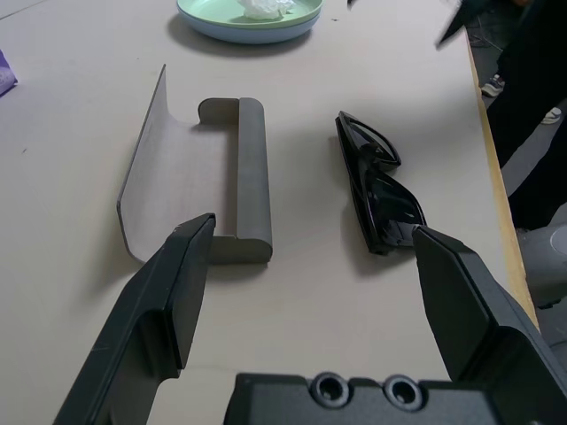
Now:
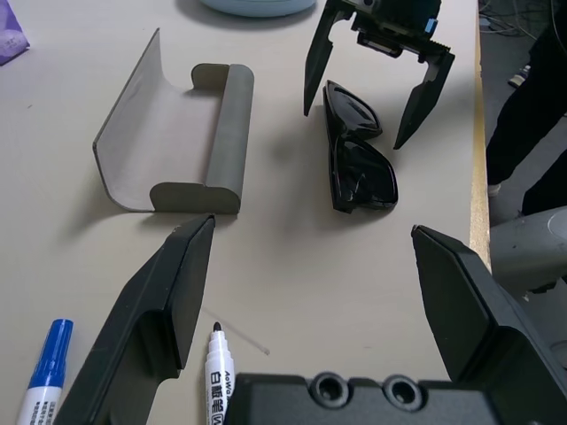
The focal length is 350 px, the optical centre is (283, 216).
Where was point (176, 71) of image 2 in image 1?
[179, 104]
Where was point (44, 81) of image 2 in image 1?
[38, 121]
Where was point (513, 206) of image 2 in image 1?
hidden
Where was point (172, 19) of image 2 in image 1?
[166, 48]
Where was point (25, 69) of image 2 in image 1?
[15, 108]
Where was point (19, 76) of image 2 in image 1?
[10, 116]
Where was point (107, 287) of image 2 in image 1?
hidden
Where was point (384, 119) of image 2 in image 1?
[399, 149]
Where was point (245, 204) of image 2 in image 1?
[276, 253]
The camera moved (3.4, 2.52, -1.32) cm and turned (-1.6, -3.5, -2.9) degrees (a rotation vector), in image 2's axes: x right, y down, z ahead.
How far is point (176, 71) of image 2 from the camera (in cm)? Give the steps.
In image 1: (179, 104)
Lens distortion: small
Without the rotation = (179, 104) rotated by (1.6, 3.5, 2.9) degrees = (207, 90)
Parallax in x = 207 - 176 = 31 px
Pixels from centre = 207 - 283 = -76 px
Depth = (focal length * move right - pixels from centre * move ahead) / parallax = (350 * 3.4 - (-76) * (-1.32)) / 31 = (1190 - 100.32) / 31 = 1089.68 / 31 = 35.2 cm
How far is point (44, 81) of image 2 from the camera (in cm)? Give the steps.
In image 1: (38, 121)
Lens distortion: small
Without the rotation = (38, 121) rotated by (1.6, 3.5, 2.9) degrees = (72, 103)
Parallax in x = 72 - 44 = 28 px
Pixels from centre = 72 - 283 = -211 px
Depth = (focal length * move right - pixels from centre * move ahead) / parallax = (350 * 3.4 - (-211) * (-1.32)) / 28 = (1190 - 278.52) / 28 = 911.48 / 28 = 32.6 cm
